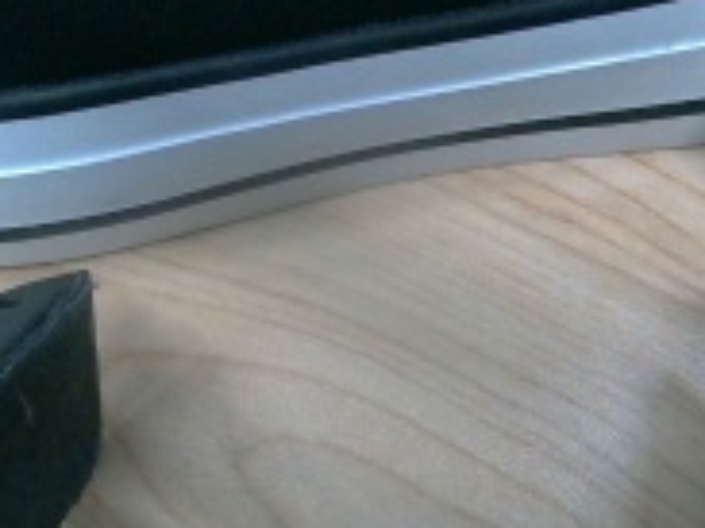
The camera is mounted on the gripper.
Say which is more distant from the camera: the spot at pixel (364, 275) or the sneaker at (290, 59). spot at pixel (364, 275)
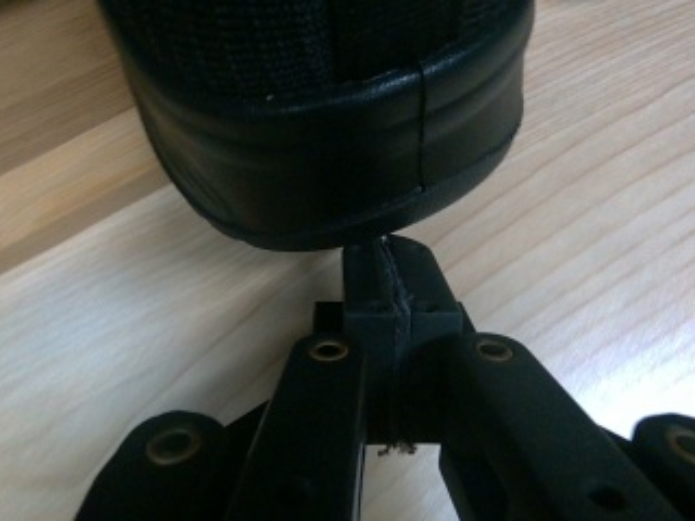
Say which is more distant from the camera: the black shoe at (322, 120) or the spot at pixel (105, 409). spot at pixel (105, 409)
